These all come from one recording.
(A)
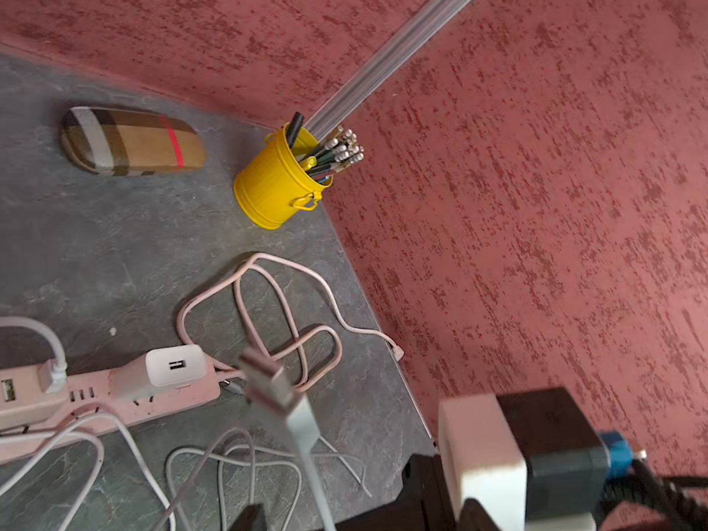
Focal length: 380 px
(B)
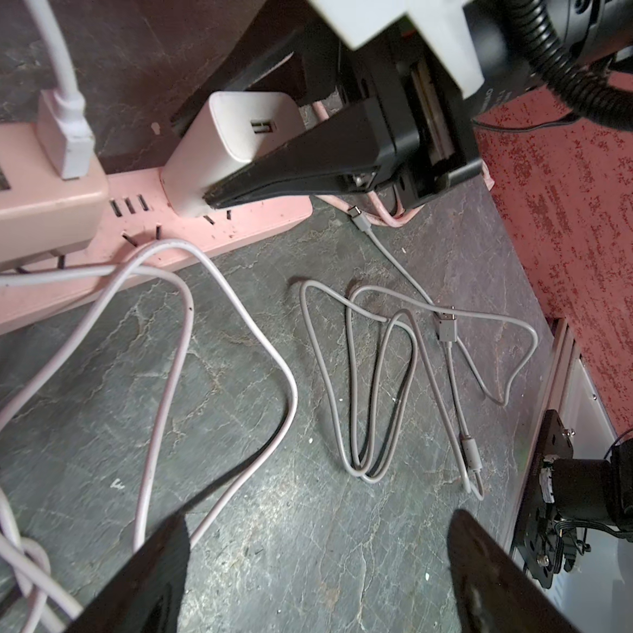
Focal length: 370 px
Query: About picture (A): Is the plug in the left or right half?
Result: Left.
